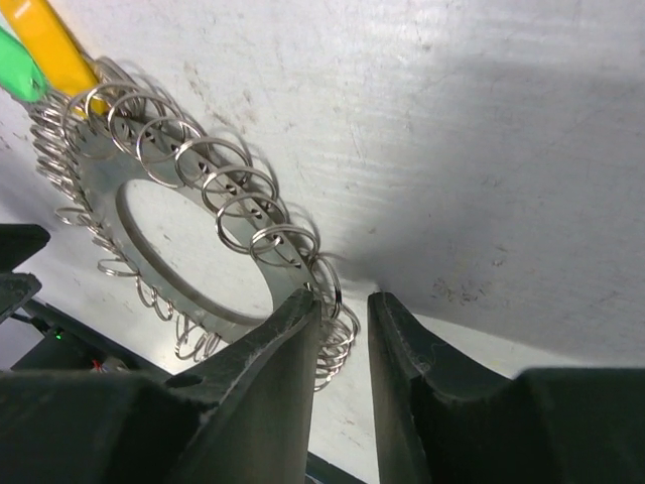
The range offset of the point at (x=363, y=303) beyond the point at (x=298, y=432) is 5.9 centimeters.
For the point at (x=437, y=309) versus the point at (x=618, y=54), the deeper object is the point at (x=437, y=309).
Of the point at (x=275, y=79) and the point at (x=163, y=281), the shallower in depth is the point at (x=275, y=79).
Measured from the camera, the point at (x=168, y=370) is 41.6 centimeters away.
